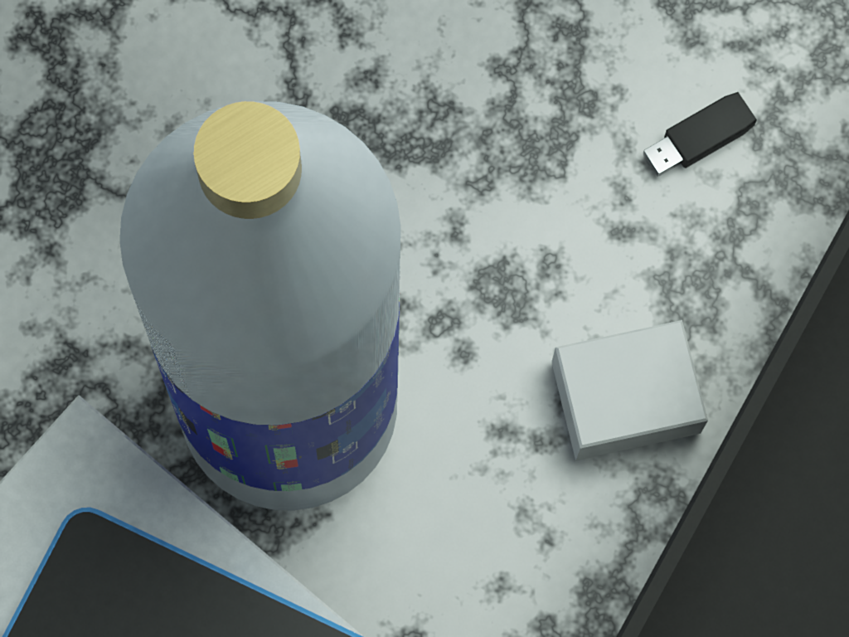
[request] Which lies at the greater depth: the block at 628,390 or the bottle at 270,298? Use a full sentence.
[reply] In terms of distance to the camera, between the block at 628,390 and the bottle at 270,298 the larger belongs to the block.
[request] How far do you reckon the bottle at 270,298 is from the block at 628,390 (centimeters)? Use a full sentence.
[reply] As the crow flies, the bottle at 270,298 to the block at 628,390 is 27.0 cm.
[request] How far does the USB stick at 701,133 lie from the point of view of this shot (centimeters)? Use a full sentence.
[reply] The distance between the lens and the USB stick at 701,133 is 101.9 cm.
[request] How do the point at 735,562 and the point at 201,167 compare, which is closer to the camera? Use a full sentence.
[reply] Out of the point at 735,562 and the point at 201,167, closest to the camera is the point at 201,167.
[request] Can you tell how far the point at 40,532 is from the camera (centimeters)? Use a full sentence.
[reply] The point at 40,532 lies at roughly 91.7 cm from the camera.
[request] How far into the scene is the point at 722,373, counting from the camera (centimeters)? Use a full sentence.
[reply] The camera is separated from the point at 722,373 by 100.2 cm.
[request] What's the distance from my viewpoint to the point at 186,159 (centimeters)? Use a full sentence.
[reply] The point at 186,159 sits 73.6 cm from the camera.
